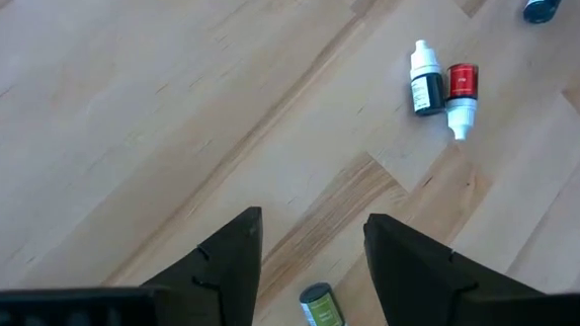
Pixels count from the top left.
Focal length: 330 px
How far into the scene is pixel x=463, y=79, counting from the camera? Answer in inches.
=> I'd say 8.6 in.
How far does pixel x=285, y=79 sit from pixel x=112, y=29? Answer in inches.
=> ~4.2 in
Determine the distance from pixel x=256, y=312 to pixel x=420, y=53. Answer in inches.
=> Close to 7.9 in.
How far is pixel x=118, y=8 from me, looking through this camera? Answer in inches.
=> Around 7.7 in.
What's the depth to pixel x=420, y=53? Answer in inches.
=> That's 8.9 in.
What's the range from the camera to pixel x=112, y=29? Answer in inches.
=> Roughly 7.6 in from the viewpoint.
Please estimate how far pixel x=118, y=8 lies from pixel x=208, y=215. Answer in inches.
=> Looks like 5.3 in.
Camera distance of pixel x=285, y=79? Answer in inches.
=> It's about 8.5 in away.
